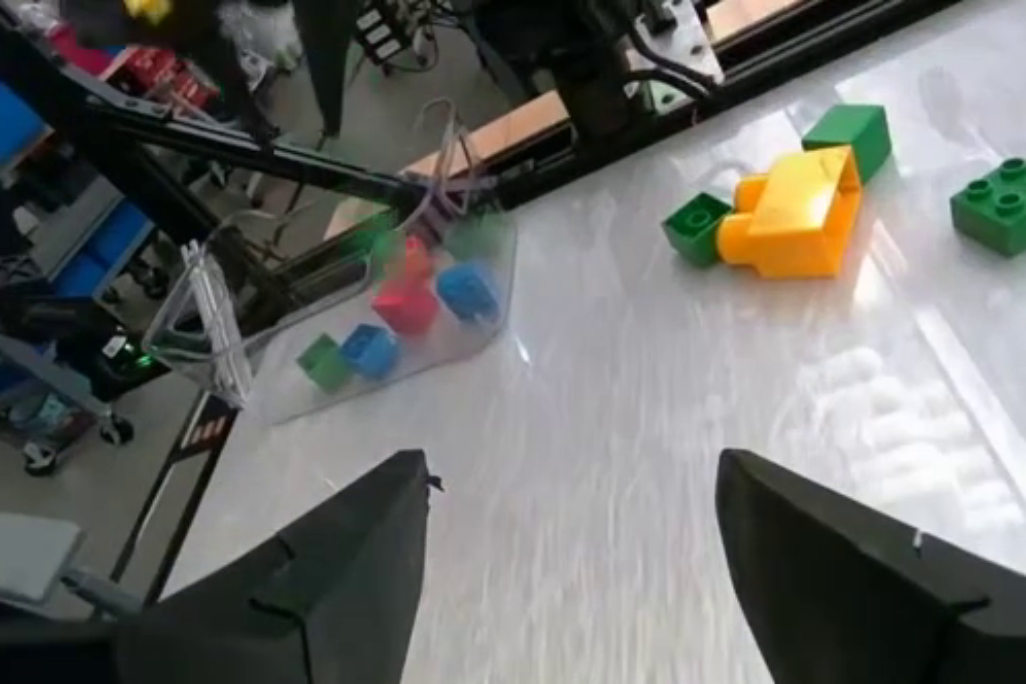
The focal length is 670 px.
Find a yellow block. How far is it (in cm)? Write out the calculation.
Location: (785, 229)
Edges: (789, 155), (789, 277)
Apparent span = 277 - 155 = 122 px
Real span: about 6.5 cm
Depth = focal length * real span / apparent span = 670 * 6.5 / 122 = 35.7 cm
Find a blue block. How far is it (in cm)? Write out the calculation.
Location: (369, 351)
Edges: (352, 331), (390, 369)
Apparent span = sqrt((390 - 352)^2 + (369 - 331)^2) = 54 px
Real span: about 3.8 cm
Depth = focal length * real span / apparent span = 670 * 3.8 / 54 = 47.1 cm
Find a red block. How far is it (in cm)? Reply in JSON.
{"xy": [406, 305], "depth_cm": 43.5}
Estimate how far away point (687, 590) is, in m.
0.271
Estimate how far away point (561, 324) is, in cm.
42.6
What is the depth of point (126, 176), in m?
0.557
